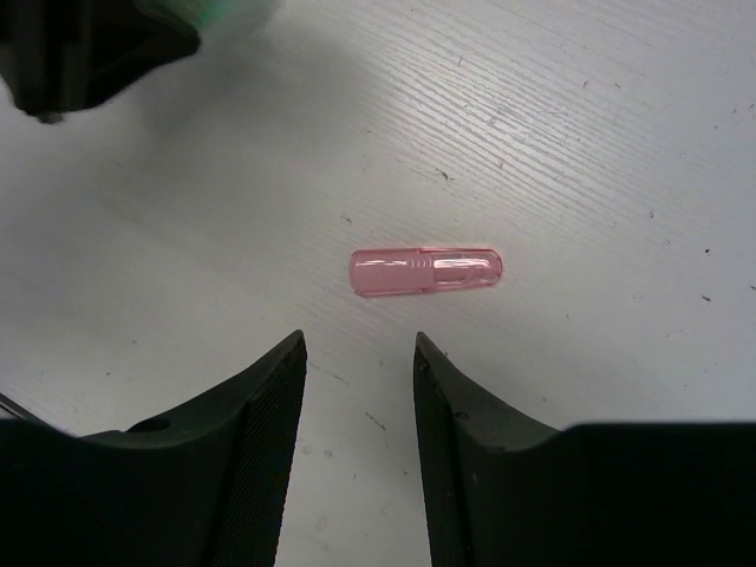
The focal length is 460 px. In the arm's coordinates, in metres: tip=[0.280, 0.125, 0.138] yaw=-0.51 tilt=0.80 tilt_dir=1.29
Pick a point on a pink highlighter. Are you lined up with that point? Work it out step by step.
Pink highlighter: at (403, 271)
Spot straight below the gripper: (416, 295)
Offset right in the image ≈ -0.006 m
Offset up in the image ≈ 0.015 m
Image right, in the arm's axes = (cos(yaw), sin(yaw)) = (cos(-0.51), sin(-0.51)) = (0.873, -0.488)
Image up, in the arm's axes = (-sin(yaw), cos(yaw)) = (0.488, 0.873)
Move = offset right × image right + offset up × image up = -0.006 × (0.873, -0.488) + 0.015 × (0.488, 0.873) = (0.002, 0.016) m
New position = tip + move = (0.280, 0.125) + (0.002, 0.016) = (0.282, 0.141) m
Length of the move = √(0.002² + 0.016²) = 0.016 m
Lined up (within 0.02 m)? 0.016 < 0.02, so yes
